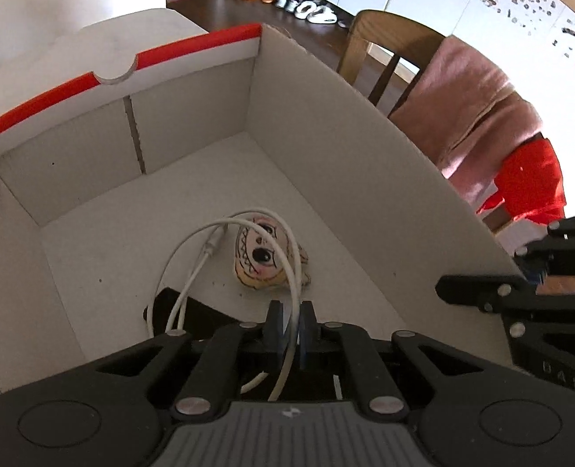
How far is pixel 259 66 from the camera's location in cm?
22.2

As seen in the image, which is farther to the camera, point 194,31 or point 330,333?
point 194,31

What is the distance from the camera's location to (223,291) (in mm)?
214

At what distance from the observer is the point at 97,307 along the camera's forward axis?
0.190m

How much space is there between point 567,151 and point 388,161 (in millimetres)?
1669

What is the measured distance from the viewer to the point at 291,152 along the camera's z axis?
0.809ft

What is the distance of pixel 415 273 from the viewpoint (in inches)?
7.66

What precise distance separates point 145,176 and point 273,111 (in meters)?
0.113

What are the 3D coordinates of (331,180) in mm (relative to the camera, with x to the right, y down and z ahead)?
(30, -36, 223)

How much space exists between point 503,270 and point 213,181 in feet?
0.687

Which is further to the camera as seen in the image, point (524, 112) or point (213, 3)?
point (213, 3)

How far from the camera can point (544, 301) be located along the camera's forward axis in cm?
10.5

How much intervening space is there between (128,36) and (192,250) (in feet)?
1.084

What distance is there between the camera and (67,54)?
0.311 metres

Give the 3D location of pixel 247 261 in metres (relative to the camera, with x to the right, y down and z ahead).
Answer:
(-0.023, 0.016, 0.191)

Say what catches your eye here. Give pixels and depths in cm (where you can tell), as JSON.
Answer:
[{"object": "black cloth", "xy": [188, 311], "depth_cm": 19.7}, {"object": "white cable", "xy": [188, 280]}, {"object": "cartoon plush toy", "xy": [259, 258], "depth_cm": 19.2}]

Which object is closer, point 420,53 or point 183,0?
point 420,53

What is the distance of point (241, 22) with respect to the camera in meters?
1.781
